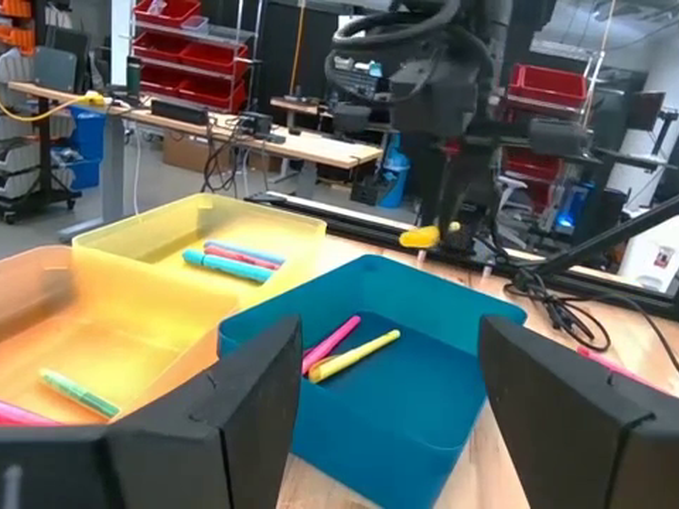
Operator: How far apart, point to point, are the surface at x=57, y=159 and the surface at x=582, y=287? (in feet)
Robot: 10.6 ft.
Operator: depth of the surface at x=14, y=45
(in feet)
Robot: 8.1 ft.
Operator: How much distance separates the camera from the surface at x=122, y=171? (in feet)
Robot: 9.1 ft.
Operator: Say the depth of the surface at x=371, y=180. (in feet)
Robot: 7.5 ft.
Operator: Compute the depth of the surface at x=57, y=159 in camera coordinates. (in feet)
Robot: 9.8 ft.
